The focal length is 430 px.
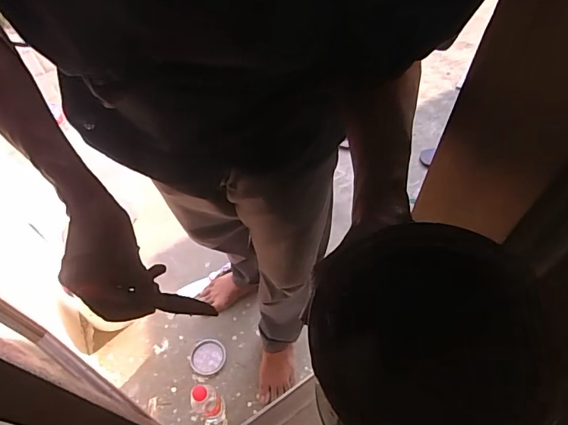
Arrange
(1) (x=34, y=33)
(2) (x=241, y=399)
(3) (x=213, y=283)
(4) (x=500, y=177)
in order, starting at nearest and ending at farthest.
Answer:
(4) (x=500, y=177), (1) (x=34, y=33), (2) (x=241, y=399), (3) (x=213, y=283)

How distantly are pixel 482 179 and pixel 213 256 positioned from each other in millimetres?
1064

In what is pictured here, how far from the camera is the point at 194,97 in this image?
0.426 m

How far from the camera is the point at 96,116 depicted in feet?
1.708

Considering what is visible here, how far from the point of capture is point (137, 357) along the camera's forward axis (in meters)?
1.157

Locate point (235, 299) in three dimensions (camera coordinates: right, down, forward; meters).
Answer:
(-0.139, 0.251, 1.237)

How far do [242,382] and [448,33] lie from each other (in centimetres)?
100.2

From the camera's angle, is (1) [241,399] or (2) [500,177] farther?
(1) [241,399]

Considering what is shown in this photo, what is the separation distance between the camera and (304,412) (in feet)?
2.514

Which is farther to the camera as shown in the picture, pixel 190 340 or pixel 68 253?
pixel 190 340

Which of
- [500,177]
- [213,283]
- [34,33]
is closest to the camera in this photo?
[500,177]

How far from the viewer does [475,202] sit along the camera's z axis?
0.357 m

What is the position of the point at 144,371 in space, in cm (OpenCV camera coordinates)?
(-37.1, 42.4, 113.9)

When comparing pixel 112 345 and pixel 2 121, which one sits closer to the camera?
pixel 2 121

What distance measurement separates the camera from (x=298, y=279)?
791 millimetres

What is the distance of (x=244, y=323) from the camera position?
1202mm

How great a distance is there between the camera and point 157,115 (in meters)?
0.419

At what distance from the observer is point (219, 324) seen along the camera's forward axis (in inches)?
47.64

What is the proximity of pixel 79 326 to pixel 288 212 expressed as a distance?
87.6 centimetres

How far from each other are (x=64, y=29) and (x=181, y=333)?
0.966 m

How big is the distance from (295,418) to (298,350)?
0.357m

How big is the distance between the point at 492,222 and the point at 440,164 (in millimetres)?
72

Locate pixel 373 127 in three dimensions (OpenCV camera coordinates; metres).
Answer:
(0.074, -0.071, 0.357)
